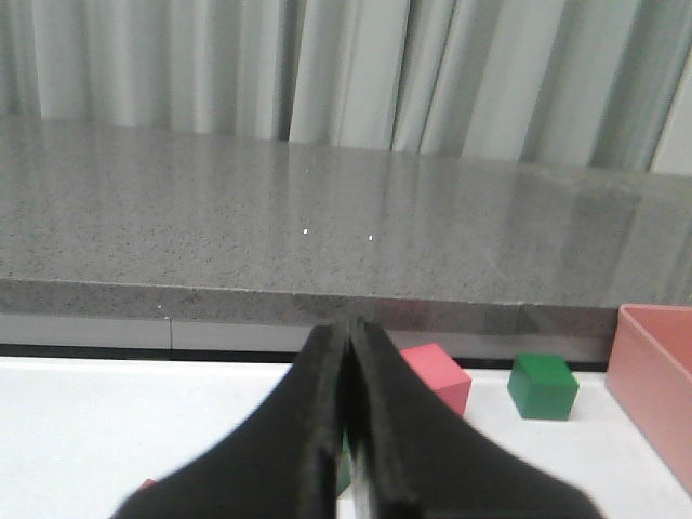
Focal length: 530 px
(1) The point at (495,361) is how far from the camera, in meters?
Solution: 0.615
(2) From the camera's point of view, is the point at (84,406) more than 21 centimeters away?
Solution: Yes
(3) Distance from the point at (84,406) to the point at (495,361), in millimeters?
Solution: 435
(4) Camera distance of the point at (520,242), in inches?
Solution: 29.1
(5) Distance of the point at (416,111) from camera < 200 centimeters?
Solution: Yes
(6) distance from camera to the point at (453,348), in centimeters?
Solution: 59.7
